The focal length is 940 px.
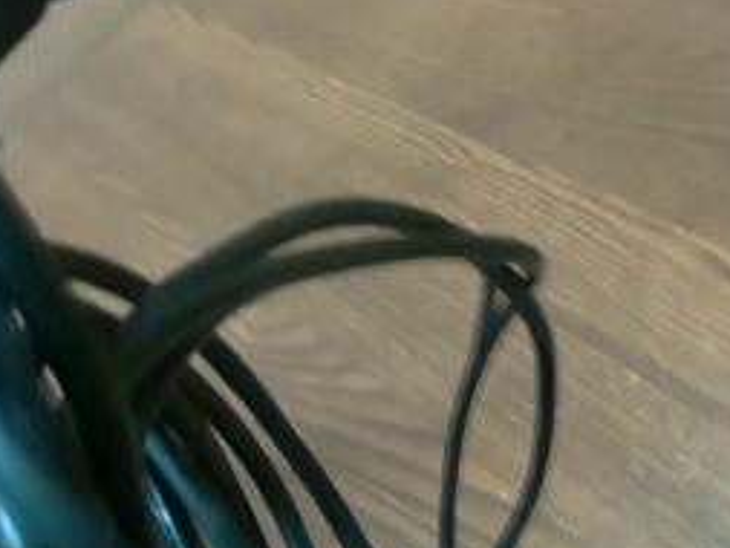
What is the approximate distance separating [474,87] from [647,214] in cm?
18.5

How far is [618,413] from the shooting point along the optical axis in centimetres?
43.3

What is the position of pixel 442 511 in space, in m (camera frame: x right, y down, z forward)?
(0.038, 0.115, 0.442)

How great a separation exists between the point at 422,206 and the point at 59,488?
510 millimetres

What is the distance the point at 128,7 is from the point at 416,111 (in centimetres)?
45.7

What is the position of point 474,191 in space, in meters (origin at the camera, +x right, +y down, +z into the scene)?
(0.068, -0.049, 0.577)

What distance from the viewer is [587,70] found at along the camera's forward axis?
0.602 metres

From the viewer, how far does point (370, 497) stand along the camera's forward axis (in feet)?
1.536

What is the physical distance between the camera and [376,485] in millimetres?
470

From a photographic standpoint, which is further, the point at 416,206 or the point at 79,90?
the point at 79,90

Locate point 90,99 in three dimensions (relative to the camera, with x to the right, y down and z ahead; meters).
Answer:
(-0.249, -0.158, 0.896)

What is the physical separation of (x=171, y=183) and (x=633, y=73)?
35.7 cm

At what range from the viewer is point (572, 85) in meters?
0.599

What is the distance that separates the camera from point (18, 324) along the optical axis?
0.302 feet

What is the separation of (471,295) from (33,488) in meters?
0.445

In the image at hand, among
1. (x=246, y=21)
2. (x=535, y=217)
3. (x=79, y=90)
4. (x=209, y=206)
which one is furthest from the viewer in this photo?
(x=79, y=90)

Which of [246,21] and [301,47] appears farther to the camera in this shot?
[246,21]

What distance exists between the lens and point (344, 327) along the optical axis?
555 millimetres

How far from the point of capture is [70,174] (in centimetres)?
82.5

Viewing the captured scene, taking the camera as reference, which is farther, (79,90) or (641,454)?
(79,90)

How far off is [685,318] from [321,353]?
8.25 inches

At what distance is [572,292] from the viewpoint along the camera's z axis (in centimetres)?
49.2

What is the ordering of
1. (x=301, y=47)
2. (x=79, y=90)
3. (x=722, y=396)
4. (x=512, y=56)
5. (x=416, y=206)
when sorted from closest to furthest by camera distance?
(x=722, y=396), (x=416, y=206), (x=512, y=56), (x=301, y=47), (x=79, y=90)
